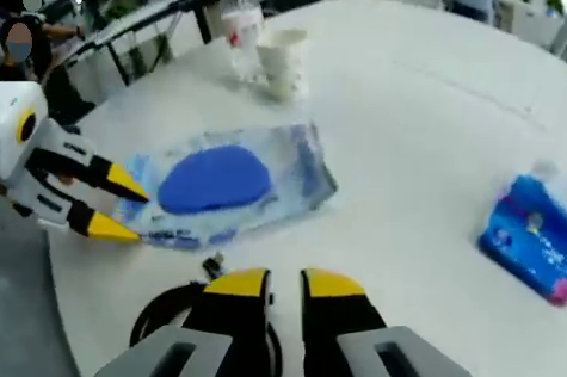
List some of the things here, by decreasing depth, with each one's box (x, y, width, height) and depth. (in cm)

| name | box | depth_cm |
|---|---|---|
| white paper cup | [258, 29, 50, 72] | 27.2 |
| blue tissue pack | [112, 124, 225, 125] | 22.9 |

